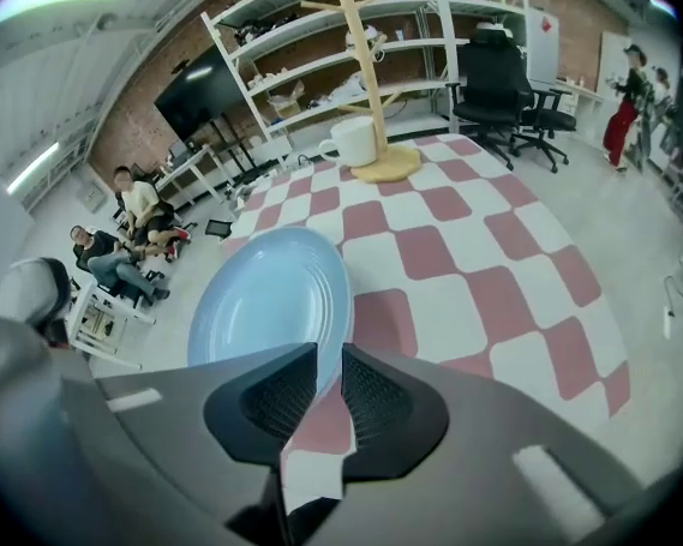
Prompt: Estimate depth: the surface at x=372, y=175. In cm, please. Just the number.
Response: 33.8

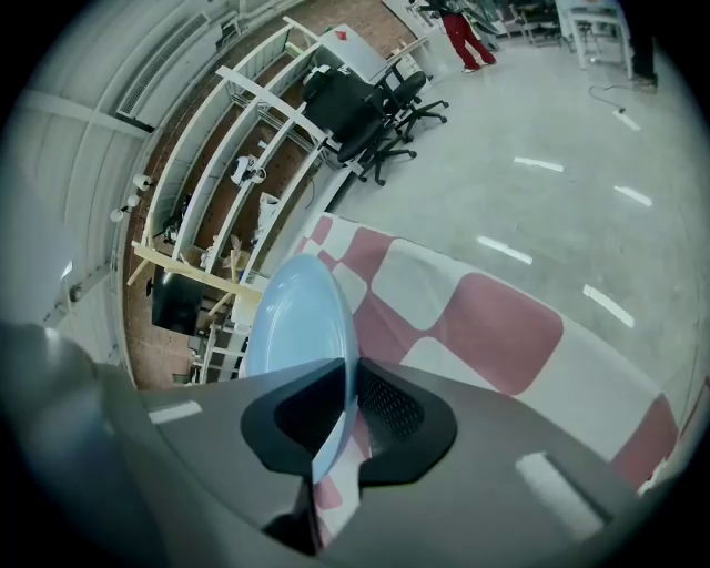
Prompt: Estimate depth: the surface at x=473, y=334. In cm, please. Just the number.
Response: 10.6

